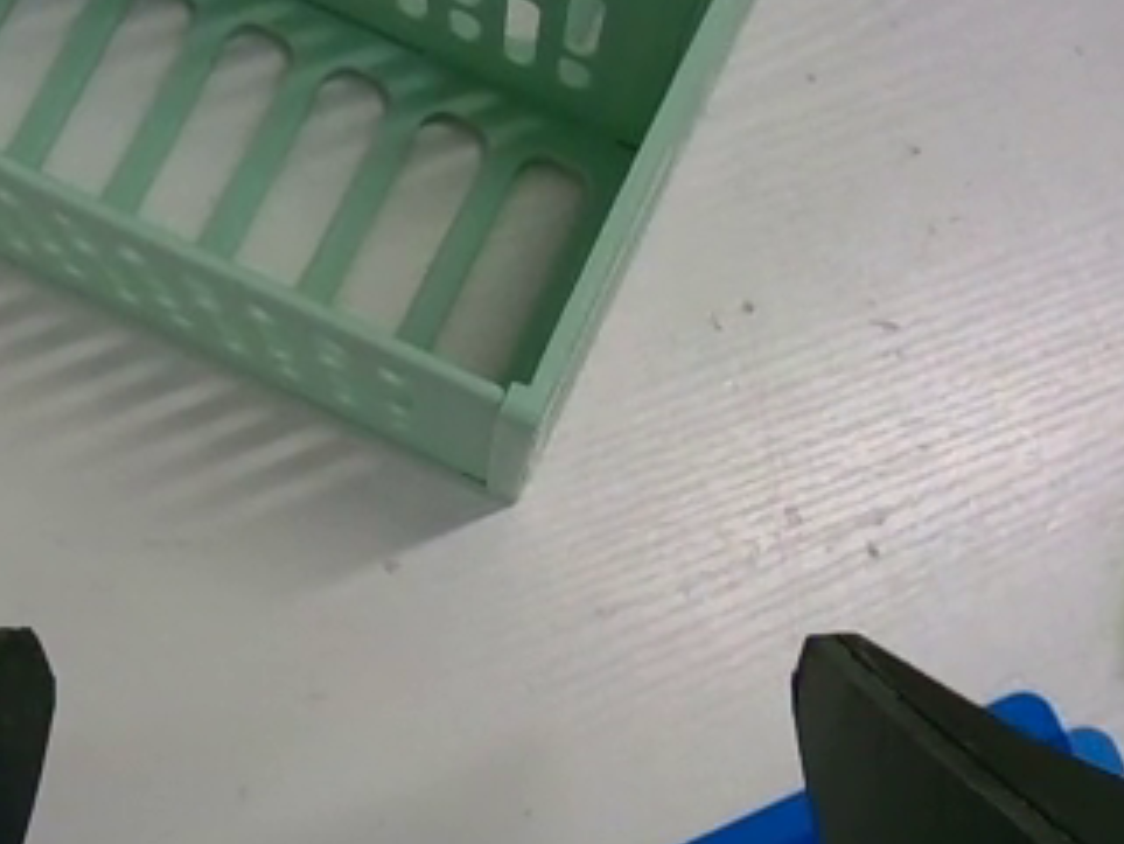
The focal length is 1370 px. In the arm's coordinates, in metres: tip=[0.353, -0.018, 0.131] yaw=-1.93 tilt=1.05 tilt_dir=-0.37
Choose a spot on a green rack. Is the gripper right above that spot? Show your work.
Green rack: pixel (288, 1)
Going straight down, the gripper lands at: (440, 700)
Gap right in the image ≈ -0.032 m
Gap up in the image ≈ 0.148 m
Image right, in the arm's axes = (cos(yaw), sin(yaw)) = (cos(-1.93), sin(-1.93)) = (-0.352, -0.936)
Image up, in the arm's axes = (-sin(yaw), cos(yaw)) = (0.936, -0.352)
Move = gap right * image right + gap up * image up = -0.032 * (-0.352, -0.936) + 0.148 * (0.936, -0.352) = (0.150, -0.022) m
Goal = tip + move = (0.353, -0.018) + (0.150, -0.022) = (0.503, -0.040) m
Distance to move = sqrt(0.150^2 + (-0.022)^2) = 0.152 m
Lined up (within 0.02 m)? 0.152 >= 0.02, so no
